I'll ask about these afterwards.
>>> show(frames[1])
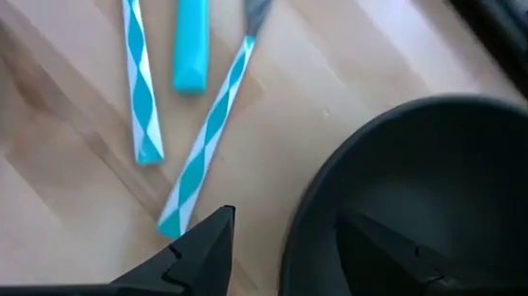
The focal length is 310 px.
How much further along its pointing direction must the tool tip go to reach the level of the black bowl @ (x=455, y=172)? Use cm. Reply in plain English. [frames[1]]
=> About 5.7 centimetres.
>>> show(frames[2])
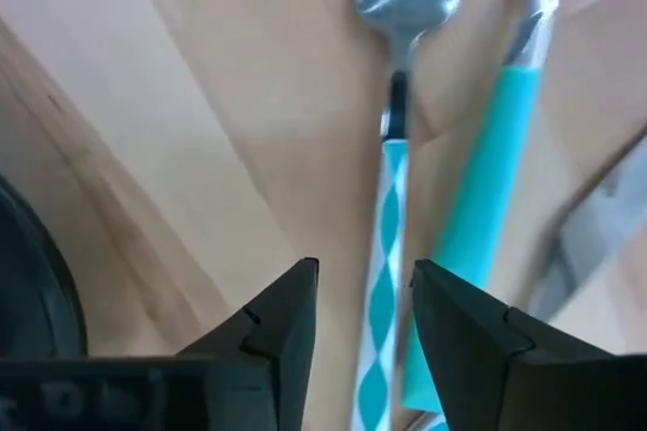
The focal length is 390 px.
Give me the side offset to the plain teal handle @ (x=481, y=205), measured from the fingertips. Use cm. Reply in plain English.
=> 3.4 centimetres to the right to line up with the plain teal handle @ (x=481, y=205).
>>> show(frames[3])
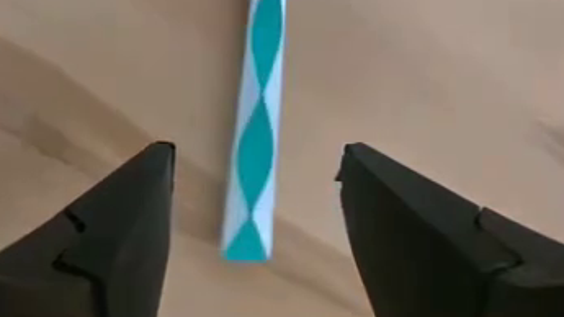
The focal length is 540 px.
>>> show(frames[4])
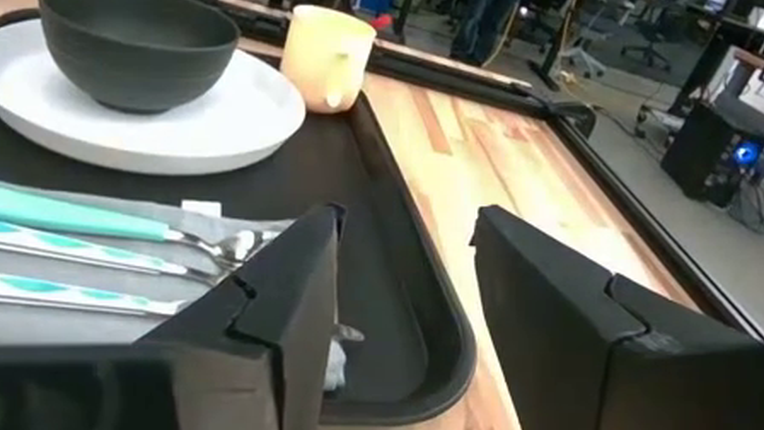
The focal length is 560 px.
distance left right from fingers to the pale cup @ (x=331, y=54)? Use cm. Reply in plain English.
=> Something like 4.1 centimetres to the left.
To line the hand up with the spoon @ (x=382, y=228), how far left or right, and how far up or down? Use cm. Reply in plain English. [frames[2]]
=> Approximately 0.5 centimetres to the right and 0.8 centimetres up.
